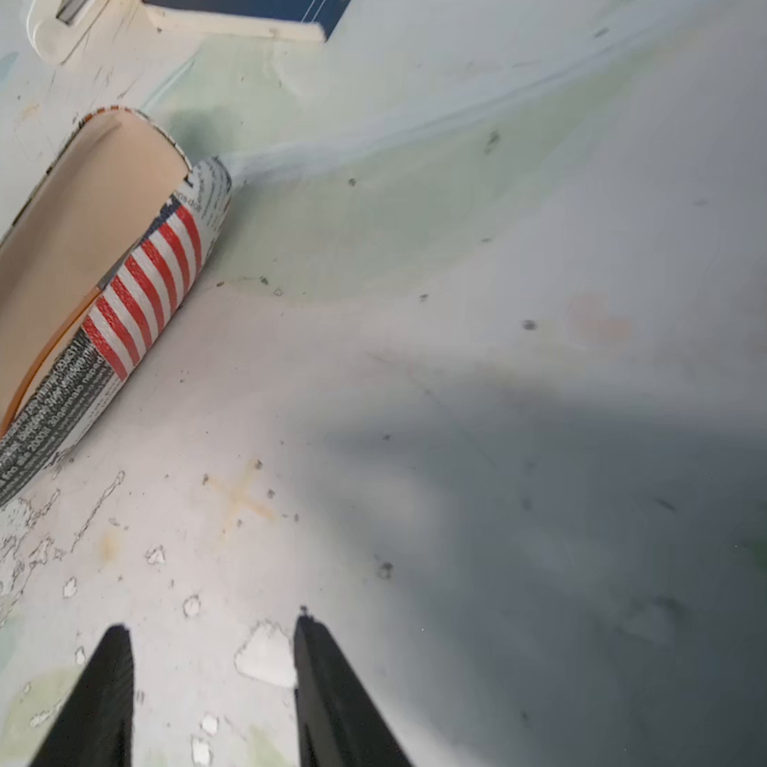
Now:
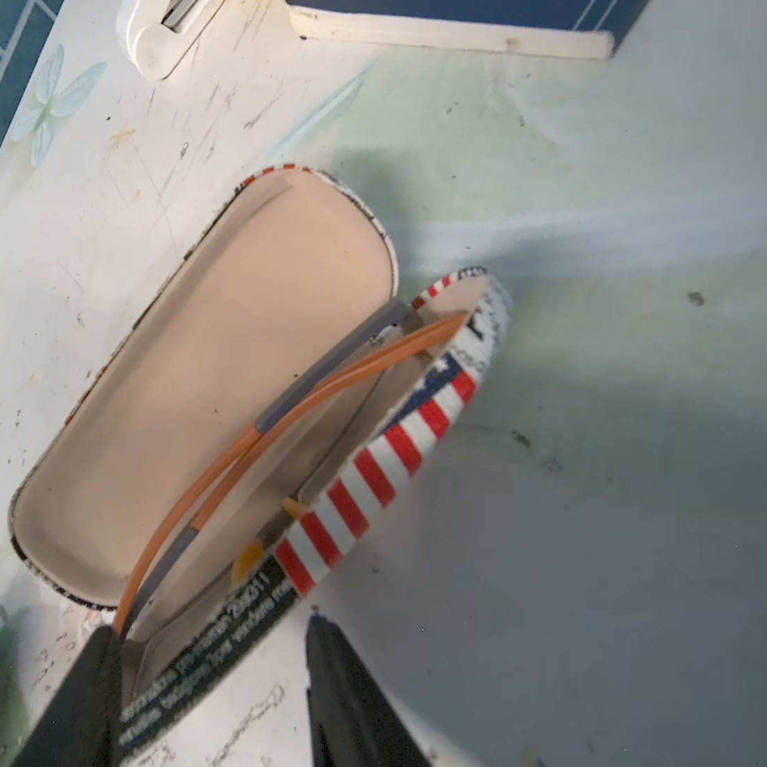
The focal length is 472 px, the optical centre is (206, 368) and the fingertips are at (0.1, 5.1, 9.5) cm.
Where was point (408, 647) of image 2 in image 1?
[196, 419]
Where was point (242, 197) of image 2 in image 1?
[85, 129]
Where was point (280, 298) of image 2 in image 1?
[117, 200]
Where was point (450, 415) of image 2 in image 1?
[176, 231]
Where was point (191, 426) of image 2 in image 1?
[58, 304]
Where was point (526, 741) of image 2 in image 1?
[253, 451]
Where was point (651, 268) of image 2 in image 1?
[334, 168]
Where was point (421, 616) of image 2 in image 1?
[204, 398]
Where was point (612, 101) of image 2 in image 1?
[327, 68]
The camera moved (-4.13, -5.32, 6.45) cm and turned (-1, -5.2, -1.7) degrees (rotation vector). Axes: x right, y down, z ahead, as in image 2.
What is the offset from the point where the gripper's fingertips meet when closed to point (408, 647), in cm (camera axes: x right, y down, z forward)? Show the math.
Same point in image 1: (196, 419)
Lens distortion: small
Corrected for the turn = (196, 419) rotated by (1, 5.2, 1.7) degrees = (237, 411)
Disparity in y = 411 − 647 = -236 px
Pixels from centre = 411 − 368 = 43 px
Depth = (focal length × move down − pixels from centre × move ahead) ÷ disparity = (472 × (-5.32) − 43 × 6.45) ÷ (-236) = (-2511.04 − 277.35) ÷ (-236) = -2788.39 ÷ (-236) = 11.8 cm
Right of the camera ≈ 5.1 cm
Down from the camera ≈ 6.5 cm
From the fingertips = (right, down, depth) − fingertips = (5.1, 6.5, 11.8) − (0.1, 5.1, 9.5) = (5.0, 1.4, 2.3) cm
Between the fingers? no
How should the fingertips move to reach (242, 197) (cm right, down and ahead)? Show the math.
Same point in image 1: (85, 129)
Lens distortion: small
Corrected for the turn = (85, 129) rotated by (1, 5.2, 1.7) degrees = (136, 120)
Disparity in x = 136 − 242 = -106 px
Pixels from centre = 136 − 206 = -70 px
Depth = (focal length × move right − pixels from centre × move ahead) ÷ disparity = (472 × (-4.13) − (-70) × 6.45) ÷ (-106) = (-1949.36 − (-451.5)) ÷ (-106) = -1497.86 ÷ (-106) = 14.1 cm
Right of the camera ≈ 1.1 cm
Down from the camera ≈ -4.8 cm
From the fingertips = (right, down, depth) − fingertips = (1.1, -4.8, 14.1) − (0.1, 5.1, 9.5) = (1.0, -9.9, 4.6) cm
Between the fingers? no
